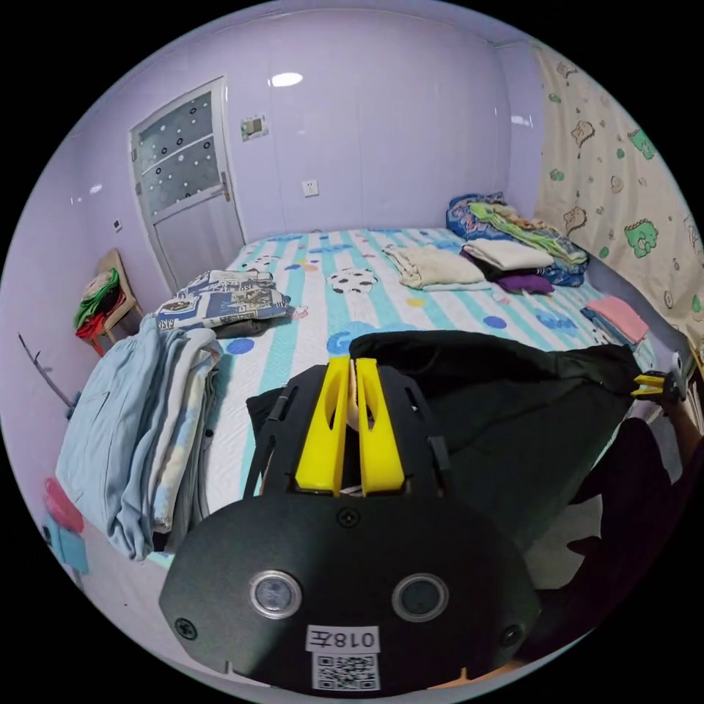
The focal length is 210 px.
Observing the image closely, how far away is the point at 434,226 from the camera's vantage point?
1637 millimetres

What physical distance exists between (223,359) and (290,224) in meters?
1.529

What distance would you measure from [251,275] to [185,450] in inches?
26.88

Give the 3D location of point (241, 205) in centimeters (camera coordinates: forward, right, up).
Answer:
(129.8, -95.0, 128.9)

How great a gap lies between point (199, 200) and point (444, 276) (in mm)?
2070

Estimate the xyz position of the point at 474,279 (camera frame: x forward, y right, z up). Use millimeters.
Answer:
(779, 529, 347)

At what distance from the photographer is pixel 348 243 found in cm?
125.1

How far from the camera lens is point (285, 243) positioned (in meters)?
1.344

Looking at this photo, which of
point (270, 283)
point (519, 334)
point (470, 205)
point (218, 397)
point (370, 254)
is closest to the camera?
point (218, 397)

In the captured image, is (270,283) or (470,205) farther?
(470,205)

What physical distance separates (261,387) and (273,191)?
1713mm

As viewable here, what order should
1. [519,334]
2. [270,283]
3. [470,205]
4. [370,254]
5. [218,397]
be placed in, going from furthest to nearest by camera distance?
1. [470,205]
2. [370,254]
3. [270,283]
4. [519,334]
5. [218,397]

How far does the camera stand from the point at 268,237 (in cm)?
152.5

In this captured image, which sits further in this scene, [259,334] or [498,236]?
[498,236]

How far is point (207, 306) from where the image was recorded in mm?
525

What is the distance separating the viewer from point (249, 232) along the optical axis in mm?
1474

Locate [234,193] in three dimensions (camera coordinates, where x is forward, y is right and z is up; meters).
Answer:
(1.217, -1.005, 1.379)

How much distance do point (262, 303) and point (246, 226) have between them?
146.6 cm

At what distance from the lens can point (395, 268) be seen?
0.909m

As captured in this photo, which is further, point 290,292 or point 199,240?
point 199,240

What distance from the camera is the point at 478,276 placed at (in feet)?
2.572

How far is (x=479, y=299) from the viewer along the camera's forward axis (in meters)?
0.720

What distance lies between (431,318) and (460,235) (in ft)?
4.587
